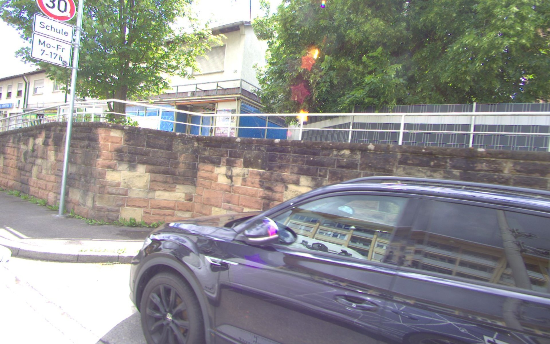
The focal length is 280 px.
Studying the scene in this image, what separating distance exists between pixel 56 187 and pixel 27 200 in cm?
138

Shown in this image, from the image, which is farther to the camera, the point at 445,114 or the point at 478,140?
the point at 478,140

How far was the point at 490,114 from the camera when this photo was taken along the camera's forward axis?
11.4 feet

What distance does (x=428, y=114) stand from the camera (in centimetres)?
380

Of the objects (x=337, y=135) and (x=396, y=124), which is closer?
(x=396, y=124)

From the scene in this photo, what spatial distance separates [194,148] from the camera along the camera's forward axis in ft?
18.8

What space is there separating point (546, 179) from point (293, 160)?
122 inches

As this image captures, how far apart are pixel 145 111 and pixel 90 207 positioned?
55.1 feet

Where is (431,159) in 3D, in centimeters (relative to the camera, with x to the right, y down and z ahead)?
(199, -25, 362)

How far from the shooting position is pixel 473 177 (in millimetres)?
3363

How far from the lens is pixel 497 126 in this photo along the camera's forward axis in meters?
5.63

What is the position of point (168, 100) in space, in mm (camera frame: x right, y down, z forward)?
(-6040, -4276, 15859)

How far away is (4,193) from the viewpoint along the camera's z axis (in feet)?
24.4

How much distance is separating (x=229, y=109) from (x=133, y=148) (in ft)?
28.9

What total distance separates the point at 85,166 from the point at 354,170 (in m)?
5.11

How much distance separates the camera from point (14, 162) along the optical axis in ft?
24.0

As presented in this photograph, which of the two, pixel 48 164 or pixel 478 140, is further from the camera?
pixel 48 164

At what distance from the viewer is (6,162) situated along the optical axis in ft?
24.9

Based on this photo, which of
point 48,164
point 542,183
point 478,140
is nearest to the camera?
point 542,183

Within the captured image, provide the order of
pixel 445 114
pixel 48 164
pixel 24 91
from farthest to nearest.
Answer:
1. pixel 24 91
2. pixel 48 164
3. pixel 445 114

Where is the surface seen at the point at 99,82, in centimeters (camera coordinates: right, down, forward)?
(-644, -341, 1029)

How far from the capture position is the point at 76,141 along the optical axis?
582 centimetres

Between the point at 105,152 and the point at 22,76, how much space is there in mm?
32240
